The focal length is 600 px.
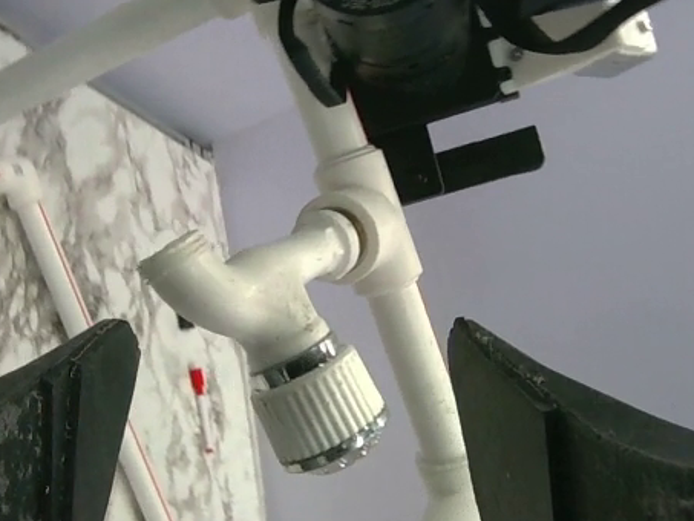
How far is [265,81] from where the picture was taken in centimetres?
88.7

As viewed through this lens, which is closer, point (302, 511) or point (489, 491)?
point (489, 491)

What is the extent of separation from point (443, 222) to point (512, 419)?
2.384 ft

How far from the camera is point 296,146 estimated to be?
0.952 metres

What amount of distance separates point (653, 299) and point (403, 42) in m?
0.599

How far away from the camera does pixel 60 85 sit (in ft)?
0.969

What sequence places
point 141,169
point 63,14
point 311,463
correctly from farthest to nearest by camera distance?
point 141,169
point 63,14
point 311,463

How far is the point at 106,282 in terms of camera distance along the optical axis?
655 mm

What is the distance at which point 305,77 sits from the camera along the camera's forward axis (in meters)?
0.243

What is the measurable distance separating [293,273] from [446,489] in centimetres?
15.1

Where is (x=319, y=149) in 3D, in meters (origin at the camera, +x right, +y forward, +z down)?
(-0.013, 0.269, -0.050)

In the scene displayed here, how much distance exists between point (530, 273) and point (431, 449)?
1.702 feet

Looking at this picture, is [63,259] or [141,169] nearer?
[63,259]

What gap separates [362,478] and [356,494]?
21mm

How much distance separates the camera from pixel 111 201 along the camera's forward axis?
0.703m

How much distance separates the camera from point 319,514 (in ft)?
2.648

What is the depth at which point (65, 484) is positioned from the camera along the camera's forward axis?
0.341 feet

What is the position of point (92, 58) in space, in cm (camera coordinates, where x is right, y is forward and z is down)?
(-12.4, 28.2, -9.8)

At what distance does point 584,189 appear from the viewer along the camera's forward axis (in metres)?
0.756

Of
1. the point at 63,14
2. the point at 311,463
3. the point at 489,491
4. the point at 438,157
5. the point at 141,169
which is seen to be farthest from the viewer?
the point at 141,169

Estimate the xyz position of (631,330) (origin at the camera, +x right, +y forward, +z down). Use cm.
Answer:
(32.5, 70.3, 8.0)

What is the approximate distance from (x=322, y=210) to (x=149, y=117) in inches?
27.65

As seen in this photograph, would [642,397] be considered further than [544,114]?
No
